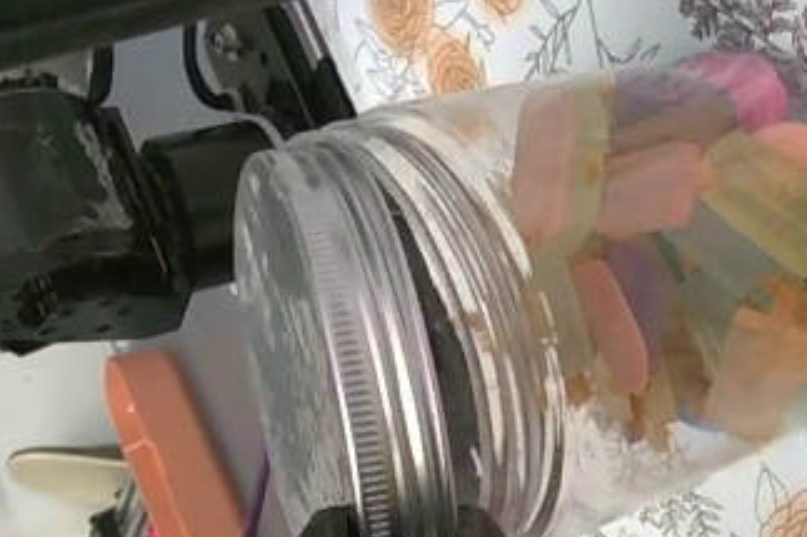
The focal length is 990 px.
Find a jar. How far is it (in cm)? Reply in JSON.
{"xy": [543, 303], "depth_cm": 14.8}
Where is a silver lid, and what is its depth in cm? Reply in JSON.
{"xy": [343, 365], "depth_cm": 13.8}
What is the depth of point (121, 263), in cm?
33.4
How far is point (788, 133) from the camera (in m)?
0.17
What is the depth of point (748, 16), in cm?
20.0
